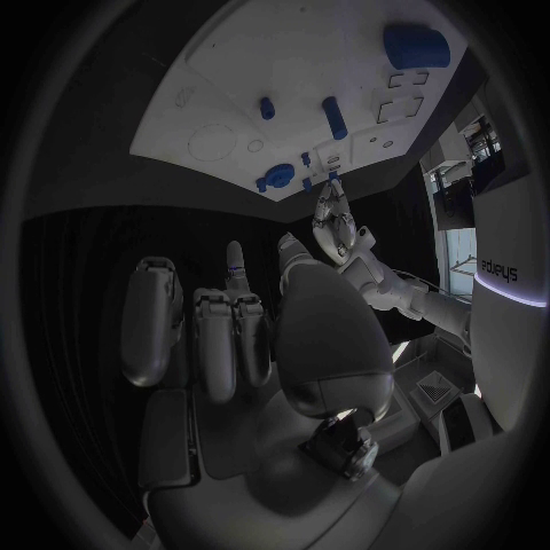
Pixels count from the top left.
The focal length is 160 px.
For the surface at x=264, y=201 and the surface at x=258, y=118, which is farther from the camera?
surface at x=264, y=201
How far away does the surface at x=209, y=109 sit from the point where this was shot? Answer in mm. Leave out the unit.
112
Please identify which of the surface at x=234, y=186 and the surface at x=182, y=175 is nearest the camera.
surface at x=182, y=175
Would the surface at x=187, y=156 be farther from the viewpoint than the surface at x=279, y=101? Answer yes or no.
yes
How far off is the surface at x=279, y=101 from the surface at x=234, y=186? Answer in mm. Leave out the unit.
196
